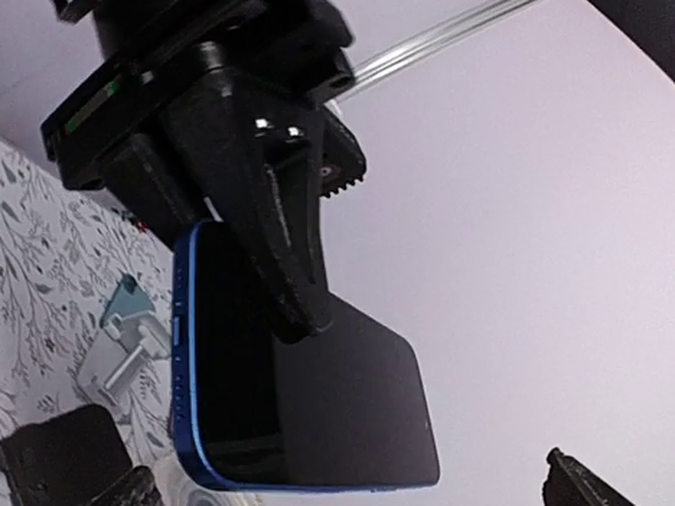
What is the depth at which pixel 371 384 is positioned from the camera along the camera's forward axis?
174mm

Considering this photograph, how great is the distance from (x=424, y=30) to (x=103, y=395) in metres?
0.752

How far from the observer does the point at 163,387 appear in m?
0.598

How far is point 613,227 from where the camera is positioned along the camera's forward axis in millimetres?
664

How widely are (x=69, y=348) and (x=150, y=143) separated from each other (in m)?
0.417

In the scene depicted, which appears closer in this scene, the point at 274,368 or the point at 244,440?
the point at 244,440

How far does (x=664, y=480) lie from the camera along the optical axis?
1.757 feet

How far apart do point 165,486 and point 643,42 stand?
12.731 feet

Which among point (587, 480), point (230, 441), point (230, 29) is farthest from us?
point (230, 29)

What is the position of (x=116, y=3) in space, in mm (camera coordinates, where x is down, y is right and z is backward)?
(-79, -71, -133)

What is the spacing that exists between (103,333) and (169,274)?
0.310m

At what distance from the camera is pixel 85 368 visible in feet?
1.493

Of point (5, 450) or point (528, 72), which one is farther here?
point (528, 72)

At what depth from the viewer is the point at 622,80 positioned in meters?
0.728

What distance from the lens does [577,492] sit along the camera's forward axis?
0.078m

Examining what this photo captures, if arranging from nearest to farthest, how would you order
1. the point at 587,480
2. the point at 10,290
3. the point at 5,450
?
the point at 587,480
the point at 5,450
the point at 10,290

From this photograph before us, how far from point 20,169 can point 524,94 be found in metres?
0.767

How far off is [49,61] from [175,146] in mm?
552

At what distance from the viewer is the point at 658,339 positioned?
0.599 metres

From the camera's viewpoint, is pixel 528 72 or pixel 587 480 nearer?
pixel 587 480

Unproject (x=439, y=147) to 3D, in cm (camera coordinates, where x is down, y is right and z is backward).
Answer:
(-16.9, 16.3, -76.7)

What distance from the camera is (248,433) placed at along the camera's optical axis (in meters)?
0.106

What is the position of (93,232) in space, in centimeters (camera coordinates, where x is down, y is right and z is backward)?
(-2.7, -33.9, -62.5)
